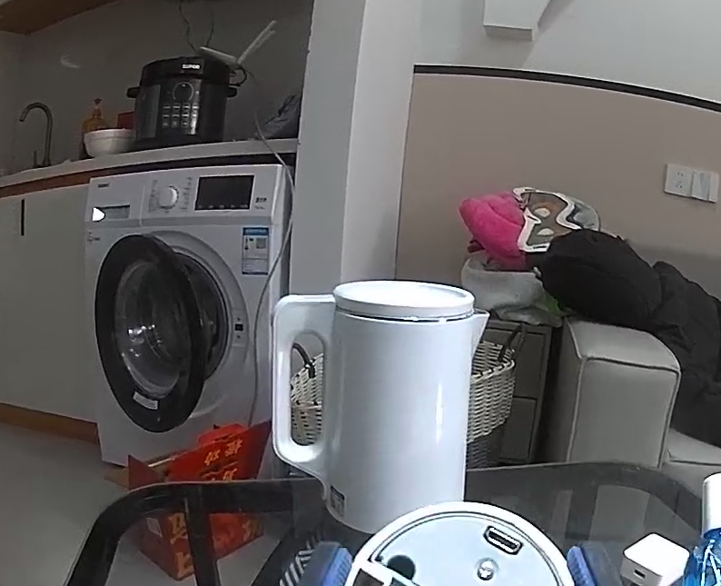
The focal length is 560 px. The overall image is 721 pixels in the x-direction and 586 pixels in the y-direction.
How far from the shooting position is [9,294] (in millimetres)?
1704

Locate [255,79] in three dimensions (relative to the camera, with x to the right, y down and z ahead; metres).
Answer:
(-0.386, -0.758, 1.850)

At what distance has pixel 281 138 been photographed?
1.308m

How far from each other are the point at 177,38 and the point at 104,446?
148.5 cm

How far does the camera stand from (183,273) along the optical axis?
1191 mm

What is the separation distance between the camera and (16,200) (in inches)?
63.82

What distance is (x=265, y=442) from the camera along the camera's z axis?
1.106 meters

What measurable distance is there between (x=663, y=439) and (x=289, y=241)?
0.910m

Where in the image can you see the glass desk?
[556, 484]

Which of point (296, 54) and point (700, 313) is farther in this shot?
point (296, 54)

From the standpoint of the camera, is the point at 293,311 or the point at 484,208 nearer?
the point at 293,311

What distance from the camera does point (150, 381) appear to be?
135.2cm

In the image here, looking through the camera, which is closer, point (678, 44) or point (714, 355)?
point (714, 355)

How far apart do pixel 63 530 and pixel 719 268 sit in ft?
6.537

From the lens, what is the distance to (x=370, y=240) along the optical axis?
1.479 metres

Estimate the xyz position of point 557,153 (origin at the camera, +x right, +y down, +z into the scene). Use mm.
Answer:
(573, -441, 1593)

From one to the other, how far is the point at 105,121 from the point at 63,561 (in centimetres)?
158.9

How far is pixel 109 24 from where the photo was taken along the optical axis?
2.029 metres
